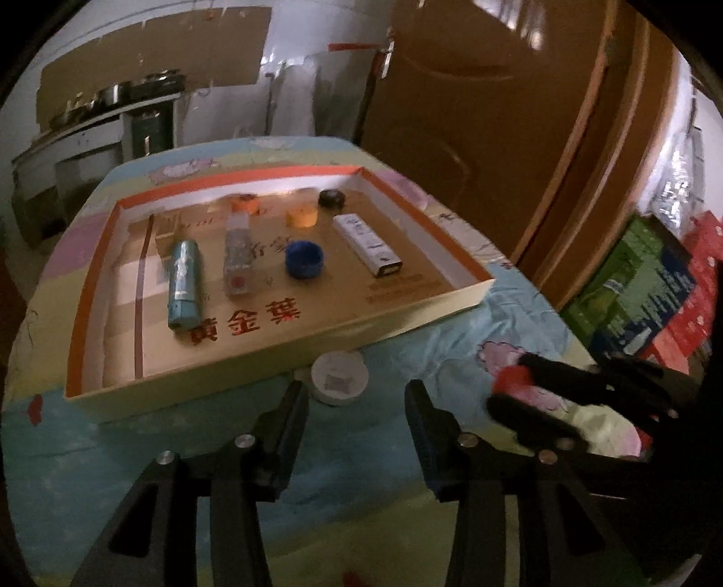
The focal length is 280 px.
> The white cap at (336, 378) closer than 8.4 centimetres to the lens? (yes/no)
no
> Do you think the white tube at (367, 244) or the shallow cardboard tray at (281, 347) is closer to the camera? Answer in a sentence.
The shallow cardboard tray is the nearer one.
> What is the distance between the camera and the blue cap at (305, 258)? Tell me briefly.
Depth: 20.5 centimetres.
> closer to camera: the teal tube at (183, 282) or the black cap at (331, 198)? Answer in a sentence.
The teal tube is closer to the camera.
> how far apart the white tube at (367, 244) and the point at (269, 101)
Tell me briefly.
Looks like 199.4 centimetres.
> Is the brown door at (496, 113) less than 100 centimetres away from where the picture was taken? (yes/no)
yes
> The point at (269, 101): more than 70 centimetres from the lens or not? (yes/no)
yes
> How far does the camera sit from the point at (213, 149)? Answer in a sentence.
I'd say 40.5 centimetres.
